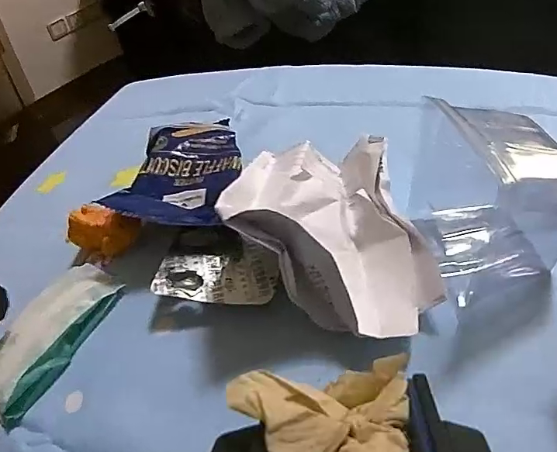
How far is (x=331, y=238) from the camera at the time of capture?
203 millimetres

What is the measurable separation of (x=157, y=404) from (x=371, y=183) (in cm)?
13.2

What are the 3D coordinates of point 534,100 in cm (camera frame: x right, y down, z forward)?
(17.0, -9.0, 28.3)

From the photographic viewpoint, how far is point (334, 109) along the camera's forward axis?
320mm

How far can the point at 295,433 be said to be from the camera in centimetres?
9.2

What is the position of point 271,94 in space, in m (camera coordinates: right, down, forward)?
(-0.007, -0.101, 0.359)

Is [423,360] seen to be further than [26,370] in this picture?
No

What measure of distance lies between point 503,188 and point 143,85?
389mm

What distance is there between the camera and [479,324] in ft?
0.564

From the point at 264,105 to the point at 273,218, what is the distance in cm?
19.6

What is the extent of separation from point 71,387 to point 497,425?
18.1cm

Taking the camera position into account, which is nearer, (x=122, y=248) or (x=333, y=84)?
(x=122, y=248)

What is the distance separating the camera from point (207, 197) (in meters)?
0.245

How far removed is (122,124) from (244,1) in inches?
14.55

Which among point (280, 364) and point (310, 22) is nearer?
point (280, 364)

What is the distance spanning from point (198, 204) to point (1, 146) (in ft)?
3.780

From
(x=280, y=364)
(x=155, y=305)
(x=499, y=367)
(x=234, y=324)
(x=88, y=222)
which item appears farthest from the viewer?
(x=88, y=222)

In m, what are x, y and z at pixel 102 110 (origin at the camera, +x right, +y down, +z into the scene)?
(-0.172, -0.112, 0.431)

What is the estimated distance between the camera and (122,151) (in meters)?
0.351

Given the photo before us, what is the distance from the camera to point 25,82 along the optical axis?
1.875 metres

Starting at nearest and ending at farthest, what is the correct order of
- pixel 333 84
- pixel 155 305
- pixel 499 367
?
pixel 499 367 → pixel 155 305 → pixel 333 84

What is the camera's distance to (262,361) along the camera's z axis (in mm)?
185

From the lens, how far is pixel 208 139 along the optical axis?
0.274 metres
